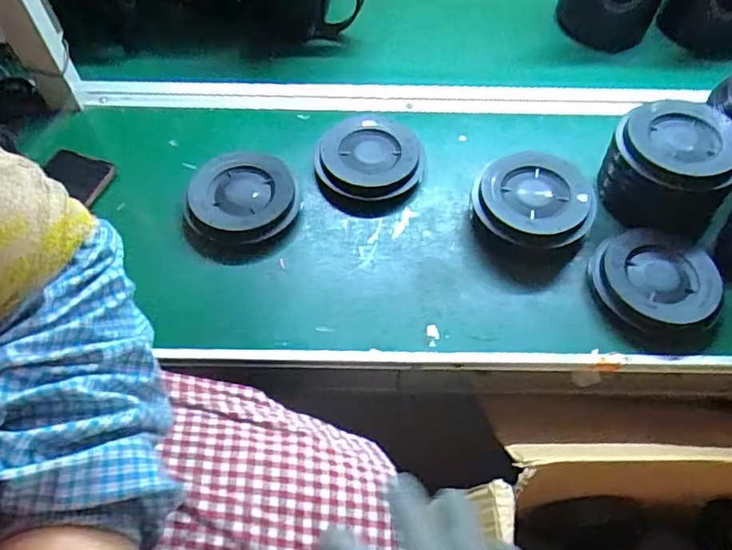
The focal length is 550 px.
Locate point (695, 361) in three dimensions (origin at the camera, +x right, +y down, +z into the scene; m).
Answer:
(0.308, 0.081, 0.513)

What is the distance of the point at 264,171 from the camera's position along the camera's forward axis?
59.4cm

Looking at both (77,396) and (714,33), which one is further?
(714,33)

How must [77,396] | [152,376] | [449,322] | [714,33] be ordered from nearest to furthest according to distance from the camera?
[77,396], [152,376], [449,322], [714,33]

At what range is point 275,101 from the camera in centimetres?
68.8

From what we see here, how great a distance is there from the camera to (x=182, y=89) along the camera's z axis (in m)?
0.685

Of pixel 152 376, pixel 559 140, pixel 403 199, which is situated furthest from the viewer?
pixel 559 140

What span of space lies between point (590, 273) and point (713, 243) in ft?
0.538

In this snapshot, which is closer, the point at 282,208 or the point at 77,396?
the point at 77,396

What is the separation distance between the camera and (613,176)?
2.083ft

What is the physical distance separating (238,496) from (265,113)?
466mm

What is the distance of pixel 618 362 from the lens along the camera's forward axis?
0.510 metres

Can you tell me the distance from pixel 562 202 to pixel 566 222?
0.091 ft

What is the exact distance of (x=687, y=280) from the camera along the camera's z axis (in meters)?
0.534

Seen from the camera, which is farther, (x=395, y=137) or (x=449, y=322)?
(x=395, y=137)

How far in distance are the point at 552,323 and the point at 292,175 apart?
31.1 cm

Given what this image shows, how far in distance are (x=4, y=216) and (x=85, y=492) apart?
5.13 inches

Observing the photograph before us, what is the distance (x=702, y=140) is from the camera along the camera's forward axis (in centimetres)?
55.1

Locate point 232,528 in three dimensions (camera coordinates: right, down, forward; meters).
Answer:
(-0.082, 0.155, 0.337)

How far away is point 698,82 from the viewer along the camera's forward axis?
0.721 metres

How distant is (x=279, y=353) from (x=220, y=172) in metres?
0.219

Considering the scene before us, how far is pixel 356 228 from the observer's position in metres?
0.587

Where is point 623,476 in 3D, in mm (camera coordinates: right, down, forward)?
(244, 191, 522)
